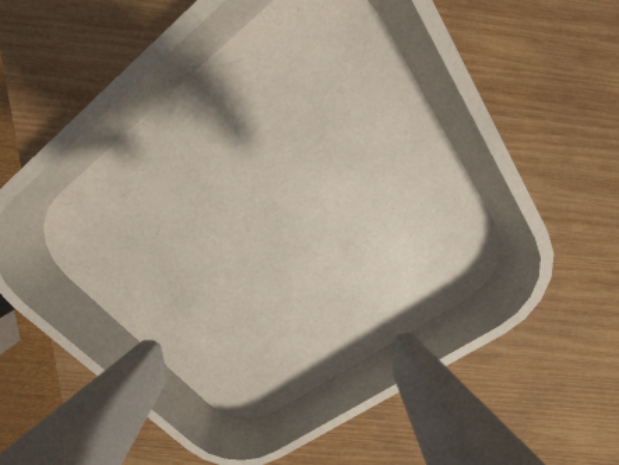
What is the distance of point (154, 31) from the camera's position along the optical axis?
16.0cm

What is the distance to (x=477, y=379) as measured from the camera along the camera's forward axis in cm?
25.4

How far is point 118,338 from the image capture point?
0.21 meters

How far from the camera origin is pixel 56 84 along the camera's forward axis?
0.543ft

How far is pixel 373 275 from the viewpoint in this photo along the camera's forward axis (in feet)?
0.70

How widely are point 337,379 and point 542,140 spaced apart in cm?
23.7

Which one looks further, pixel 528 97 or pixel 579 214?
pixel 579 214

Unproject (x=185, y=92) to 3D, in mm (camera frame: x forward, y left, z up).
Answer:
(168, 79, 88)

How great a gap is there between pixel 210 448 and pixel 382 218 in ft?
0.74

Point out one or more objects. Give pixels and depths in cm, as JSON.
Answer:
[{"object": "tray", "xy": [275, 208], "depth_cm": 19.4}]

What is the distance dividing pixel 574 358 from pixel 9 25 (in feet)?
1.59

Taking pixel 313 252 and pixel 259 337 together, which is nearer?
pixel 313 252

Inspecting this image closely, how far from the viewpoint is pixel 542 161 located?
0.20 m

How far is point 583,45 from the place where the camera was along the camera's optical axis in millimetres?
175

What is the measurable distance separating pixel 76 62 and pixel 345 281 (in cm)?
23.0

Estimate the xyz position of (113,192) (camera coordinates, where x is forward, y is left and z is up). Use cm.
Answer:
(18.5, 13.6, 2.8)

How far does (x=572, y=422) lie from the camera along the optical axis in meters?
0.28
